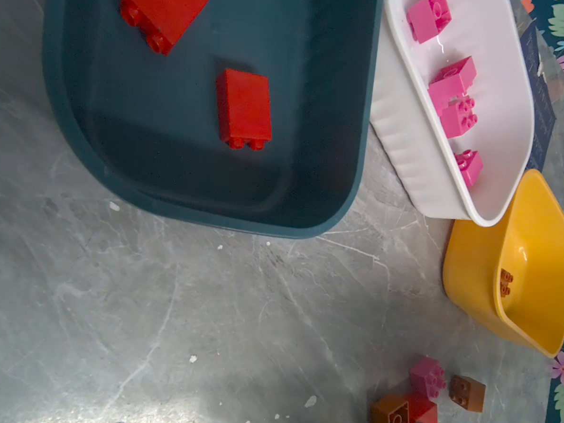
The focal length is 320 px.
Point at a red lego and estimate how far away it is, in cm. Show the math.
Location: (244, 93)
Opposite edges: (218, 111), (269, 107)
Size in pixels = √((269 − 218)² + (111 − 107)²) = 51 px
True size ≈ 3.4 cm
Distance from the camera = focal length × true size ÷ size in pixels = 320 × 3.4 ÷ 51 = 21.3 cm
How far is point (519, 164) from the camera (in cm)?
32.5
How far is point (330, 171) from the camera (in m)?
0.211
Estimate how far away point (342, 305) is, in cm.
28.8
